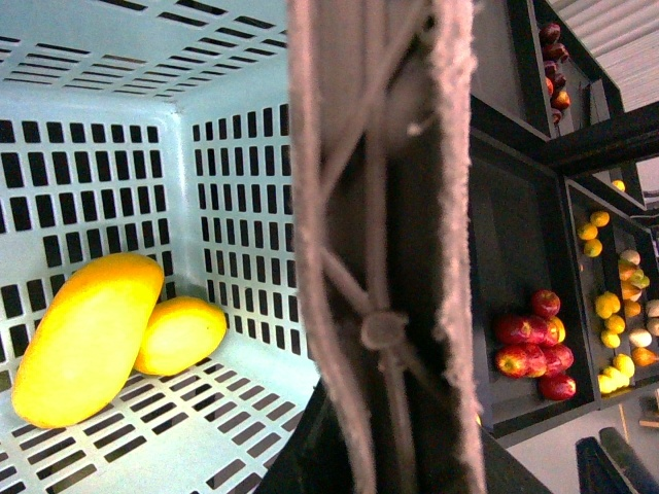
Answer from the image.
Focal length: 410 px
Find the distance between the mango at (88, 340) and the spot at pixel (100, 192). No need to be exact. Don't use digits.
Eleven centimetres.
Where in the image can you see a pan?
Not in view.
how far is the basket at (238, 185) from the spot at pixel (158, 322) in real life
No need to be exact. Don't use digits.
Eleven centimetres.
Give the depth of the spot at pixel (61, 216) relative to the camera. No need to be exact. Don't use digits.
Twenty-seven centimetres.
what is distance of the spot at pixel (276, 290) to the camera
No need to be exact. Don't use digits.
Twenty-nine centimetres.
